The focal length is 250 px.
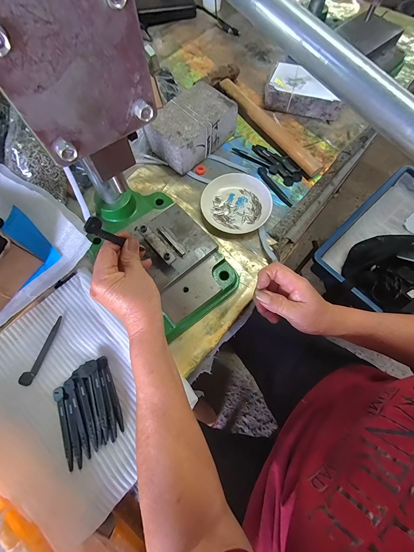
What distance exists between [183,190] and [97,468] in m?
0.43

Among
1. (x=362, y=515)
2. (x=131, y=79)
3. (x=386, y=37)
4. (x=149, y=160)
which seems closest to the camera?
(x=131, y=79)

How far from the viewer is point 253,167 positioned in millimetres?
471

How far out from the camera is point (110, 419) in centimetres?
31.6

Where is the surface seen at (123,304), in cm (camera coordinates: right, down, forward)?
(-8.6, 2.9, 25.8)

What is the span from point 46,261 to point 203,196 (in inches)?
10.75

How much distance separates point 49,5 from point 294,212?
38.8 centimetres

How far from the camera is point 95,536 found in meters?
0.29

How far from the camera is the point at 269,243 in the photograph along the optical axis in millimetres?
413

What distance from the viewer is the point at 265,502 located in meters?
0.31

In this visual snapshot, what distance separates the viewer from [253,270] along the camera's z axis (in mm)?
400

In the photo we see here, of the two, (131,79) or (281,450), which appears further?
(281,450)

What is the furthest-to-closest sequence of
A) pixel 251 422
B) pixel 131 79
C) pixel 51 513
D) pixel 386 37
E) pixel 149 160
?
1. pixel 251 422
2. pixel 386 37
3. pixel 149 160
4. pixel 51 513
5. pixel 131 79

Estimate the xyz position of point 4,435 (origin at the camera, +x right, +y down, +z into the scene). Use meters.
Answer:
(-0.247, 0.195, 0.306)

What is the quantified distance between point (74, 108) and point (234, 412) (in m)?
0.86

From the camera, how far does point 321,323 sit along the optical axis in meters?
0.29

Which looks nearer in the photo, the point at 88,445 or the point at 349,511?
the point at 349,511

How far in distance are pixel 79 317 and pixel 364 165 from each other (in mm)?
1287

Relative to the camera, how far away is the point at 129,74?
0.14m

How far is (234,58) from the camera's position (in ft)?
1.91

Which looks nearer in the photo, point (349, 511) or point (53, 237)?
point (349, 511)

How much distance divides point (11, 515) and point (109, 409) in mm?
134

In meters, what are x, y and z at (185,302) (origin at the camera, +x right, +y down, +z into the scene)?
(-0.030, 0.037, 0.347)
